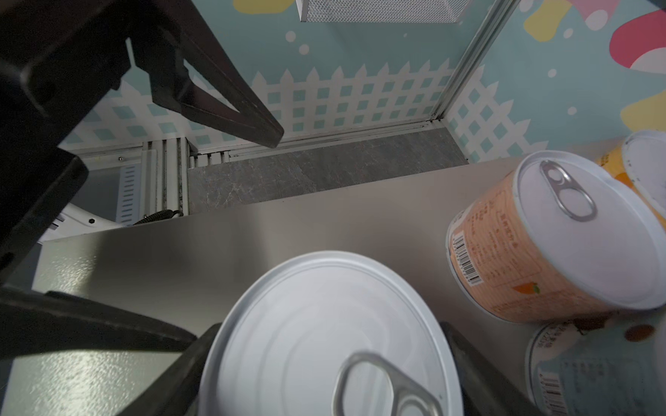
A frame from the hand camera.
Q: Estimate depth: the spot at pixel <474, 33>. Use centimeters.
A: About 59.6 centimeters
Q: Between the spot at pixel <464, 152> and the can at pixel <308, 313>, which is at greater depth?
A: The spot at pixel <464, 152>
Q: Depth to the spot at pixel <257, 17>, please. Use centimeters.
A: About 42.8 centimeters
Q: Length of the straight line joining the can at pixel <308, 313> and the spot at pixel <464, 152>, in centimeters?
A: About 78.5 centimeters
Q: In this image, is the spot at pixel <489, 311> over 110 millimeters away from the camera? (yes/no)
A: Yes
